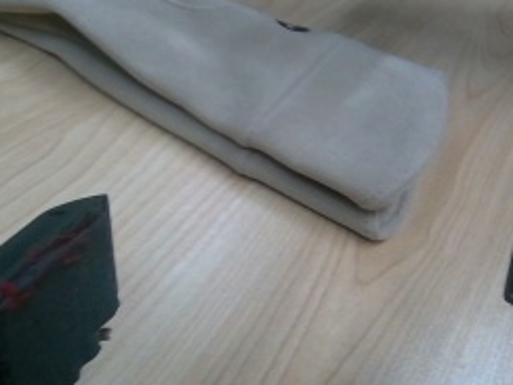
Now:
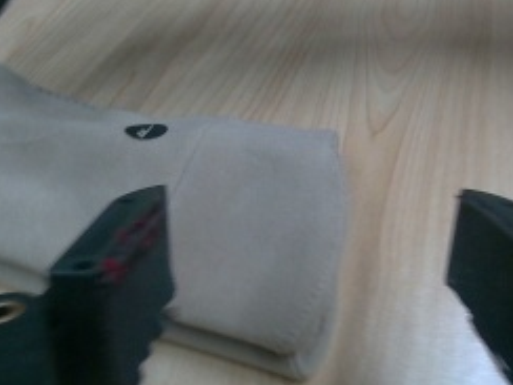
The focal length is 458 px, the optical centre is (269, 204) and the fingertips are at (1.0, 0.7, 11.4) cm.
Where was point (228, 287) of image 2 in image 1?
[334, 151]
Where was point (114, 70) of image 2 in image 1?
out of view
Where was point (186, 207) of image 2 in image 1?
[313, 87]
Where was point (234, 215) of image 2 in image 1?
[350, 104]
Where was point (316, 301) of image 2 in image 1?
[406, 176]
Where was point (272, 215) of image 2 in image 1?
[379, 114]
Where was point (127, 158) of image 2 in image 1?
[274, 41]
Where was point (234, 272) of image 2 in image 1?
[338, 146]
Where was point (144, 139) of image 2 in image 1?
[291, 30]
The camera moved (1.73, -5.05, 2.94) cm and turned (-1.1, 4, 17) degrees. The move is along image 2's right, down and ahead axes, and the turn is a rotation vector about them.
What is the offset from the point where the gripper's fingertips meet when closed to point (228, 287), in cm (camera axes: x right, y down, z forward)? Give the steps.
Same point in image 1: (334, 151)
Lens distortion: small
With the camera's turn undone = (334, 151) rotated by (1.1, -4, -17) degrees = (283, 131)
Disparity in y = 131 − 287 = -156 px
Pixels from centre = 131 − 204 = -73 px
Depth = (focal length × move down − pixels from centre × move ahead) / disparity = (458 × (-5.05) − (-73) × 2.94) / (-156) = (-2312.9 − (-214.62)) / (-156) = -2098.28 / (-156) = 13.5 cm
Right of the camera = (x − centre x) × depth / focal length = (228 − 269) × 13.5 / 458 = -1.2 cm
Down from the camera = (y − centre y) × depth / focal length = (287 − 204) × 13.5 / 458 = 2.4 cm
From the fingertips = (right, down, depth) − fingertips = (-1.2, 2.4, 13.5) − (1.0, 0.7, 11.4) = (-2.2, 1.7, 2.1) cm
Would closing now pinch that exact spot? no
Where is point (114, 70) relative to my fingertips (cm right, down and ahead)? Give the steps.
Same point in image 1: out of view, so can't triangulate
Depth ≈ 24.4 cm
Right of the camera = (x − centre x) × depth / focal length = (114 − 269) × 24.4 / 458 = -8.3 cm
Down from the camera = (y − centre y) × depth / focal length = (70 − 204) × 24.4 / 458 = -7.1 cm
From the fingertips = (right, down, depth) − fingertips = (-8.3, -7.1, 24.4) − (1.0, 0.7, 11.4) = (-9.3, -7.8, 13.0) cm
Would closing now pinch that exact spot? no
